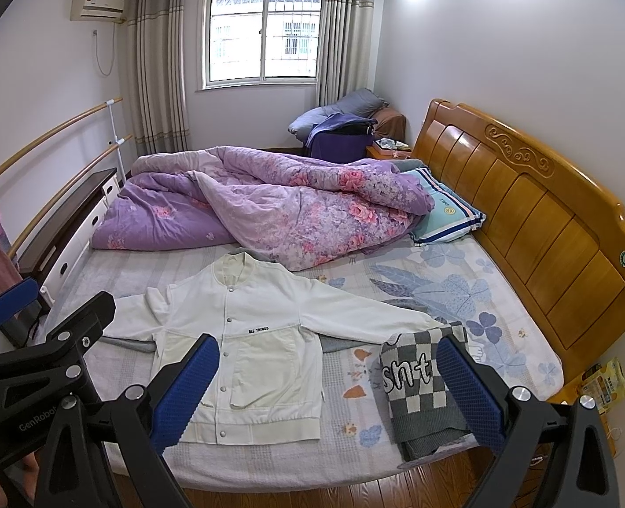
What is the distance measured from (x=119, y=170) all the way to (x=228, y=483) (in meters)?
3.074

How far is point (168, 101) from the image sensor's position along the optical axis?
2613mm

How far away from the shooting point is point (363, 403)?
642mm

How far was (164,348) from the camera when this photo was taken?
27.81 inches

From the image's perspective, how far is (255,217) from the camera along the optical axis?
1074 mm

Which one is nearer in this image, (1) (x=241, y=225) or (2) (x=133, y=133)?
(1) (x=241, y=225)

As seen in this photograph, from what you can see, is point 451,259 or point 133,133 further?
point 133,133

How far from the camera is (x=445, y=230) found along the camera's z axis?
3.870 ft

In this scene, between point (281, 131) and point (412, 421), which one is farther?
point (281, 131)

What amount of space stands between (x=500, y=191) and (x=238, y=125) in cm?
303.2

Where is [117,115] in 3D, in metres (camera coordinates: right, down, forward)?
(-2.400, -1.689, 2.333)

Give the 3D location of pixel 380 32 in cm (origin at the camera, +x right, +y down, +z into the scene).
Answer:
(79.0, -278.7, 245.3)

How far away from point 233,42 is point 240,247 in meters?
2.965

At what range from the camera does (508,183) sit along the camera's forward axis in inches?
39.22

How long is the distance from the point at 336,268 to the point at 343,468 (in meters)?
0.713

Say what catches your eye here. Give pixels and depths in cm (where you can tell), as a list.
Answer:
- grey-and-white checkered sweater [418,393]: 58.0 cm
- wood floor [308,503]

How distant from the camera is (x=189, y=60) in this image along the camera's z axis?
2.385m

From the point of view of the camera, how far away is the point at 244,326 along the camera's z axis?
807 millimetres
